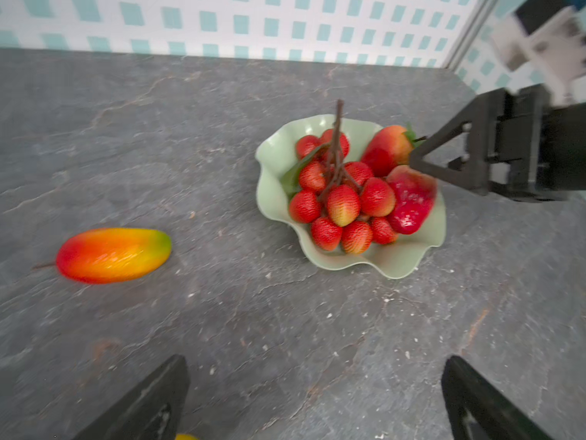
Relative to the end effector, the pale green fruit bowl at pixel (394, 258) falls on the right.
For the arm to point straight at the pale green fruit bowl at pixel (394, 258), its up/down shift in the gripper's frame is 0.068 m down.
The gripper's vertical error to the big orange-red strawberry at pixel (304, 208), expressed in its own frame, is 0.028 m down.
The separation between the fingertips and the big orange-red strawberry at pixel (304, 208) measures 0.208 m.
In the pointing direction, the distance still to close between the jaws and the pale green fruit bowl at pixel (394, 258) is 0.172 m.
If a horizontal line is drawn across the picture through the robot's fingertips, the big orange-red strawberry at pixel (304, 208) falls above it.
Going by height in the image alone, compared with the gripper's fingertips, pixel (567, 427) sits lower.
